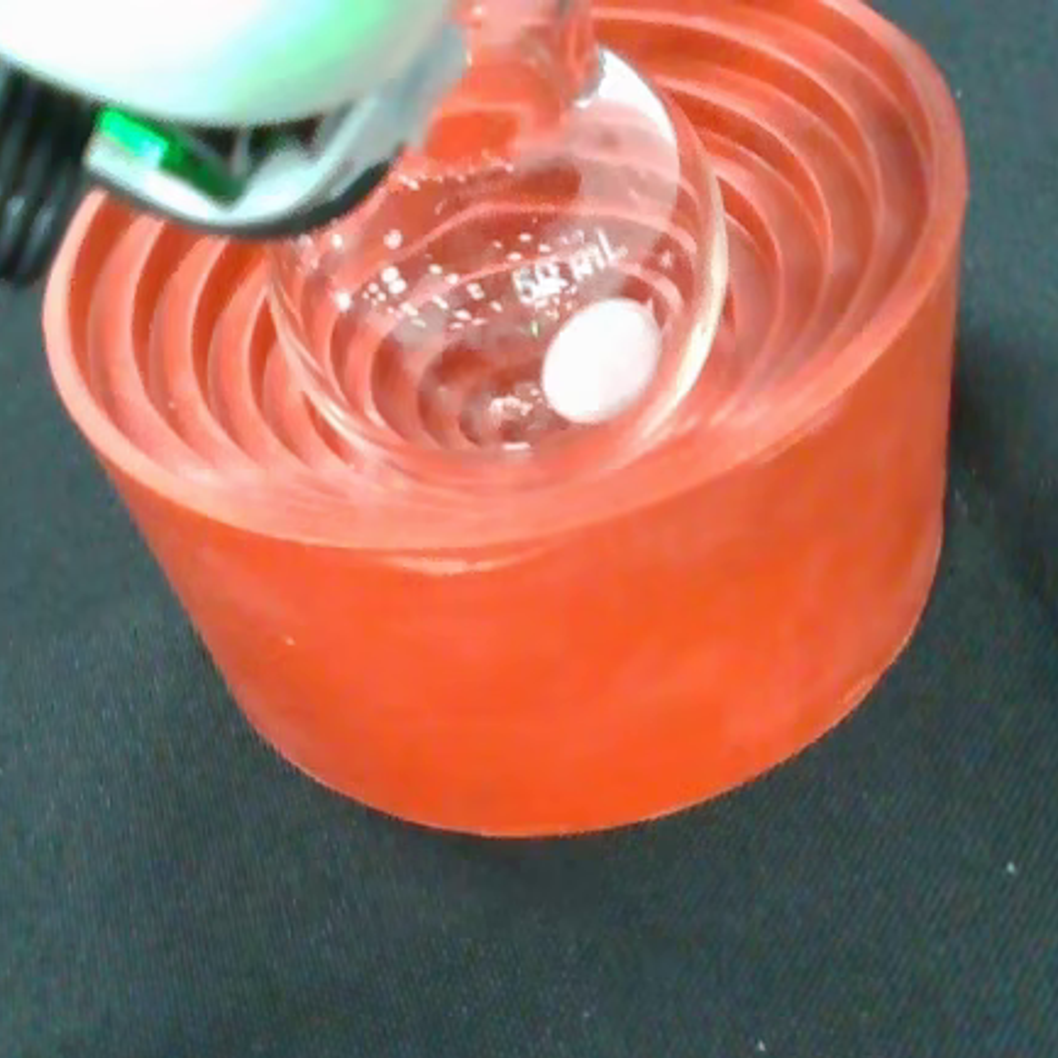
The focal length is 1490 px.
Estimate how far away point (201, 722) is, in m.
0.182
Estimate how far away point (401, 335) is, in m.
0.149
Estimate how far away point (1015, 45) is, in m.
0.233
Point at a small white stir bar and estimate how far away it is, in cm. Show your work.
Pixel: (602, 365)
Edges: (554, 409), (650, 313)
Size in pixels = √((650 − 554)² + (409 − 313)²) = 136 px
Real size ≈ 1.3 cm
Depth = focal length × real size / size in pixels = 1490 × 1.3 / 136 = 14.2 cm
